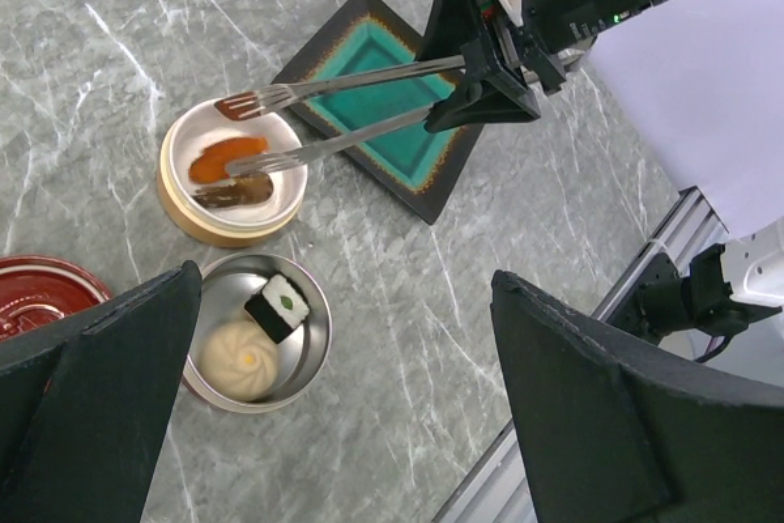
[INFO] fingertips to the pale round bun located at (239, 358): 239 mm
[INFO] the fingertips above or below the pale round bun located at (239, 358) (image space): above
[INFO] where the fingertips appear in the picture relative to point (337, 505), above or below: above
